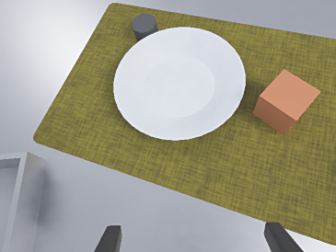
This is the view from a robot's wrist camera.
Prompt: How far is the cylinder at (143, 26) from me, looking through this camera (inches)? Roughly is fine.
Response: 15 inches

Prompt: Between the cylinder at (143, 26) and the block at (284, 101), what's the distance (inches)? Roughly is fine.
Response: 9 inches

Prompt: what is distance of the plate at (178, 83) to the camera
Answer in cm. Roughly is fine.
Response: 35 centimeters

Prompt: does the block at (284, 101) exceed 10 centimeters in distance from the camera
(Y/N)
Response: Y

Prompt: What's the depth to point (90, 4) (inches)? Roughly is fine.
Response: 18 inches

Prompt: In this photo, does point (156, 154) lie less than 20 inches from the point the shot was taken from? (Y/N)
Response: Y

